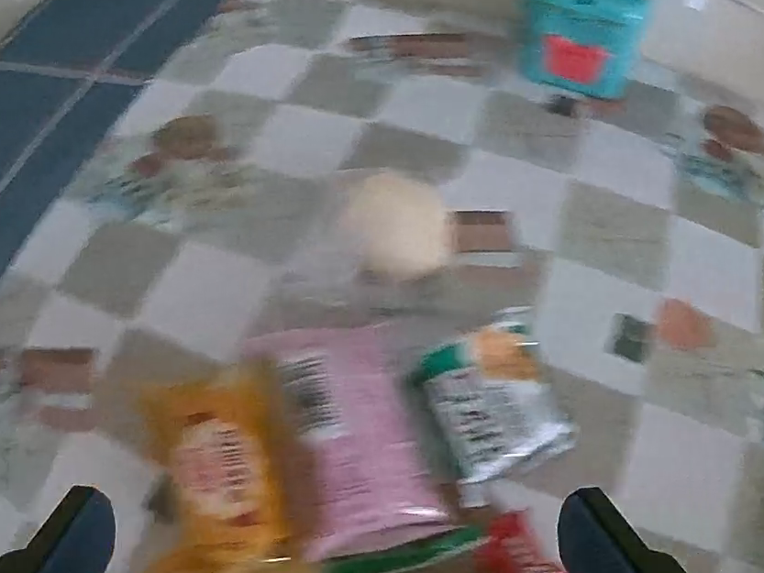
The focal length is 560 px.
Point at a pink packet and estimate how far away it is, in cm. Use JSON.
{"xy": [378, 498], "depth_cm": 21.0}
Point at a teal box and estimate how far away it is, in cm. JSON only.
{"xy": [587, 22], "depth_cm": 27.3}
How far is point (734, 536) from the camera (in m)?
0.204
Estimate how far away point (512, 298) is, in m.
0.273
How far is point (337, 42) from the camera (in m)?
0.379
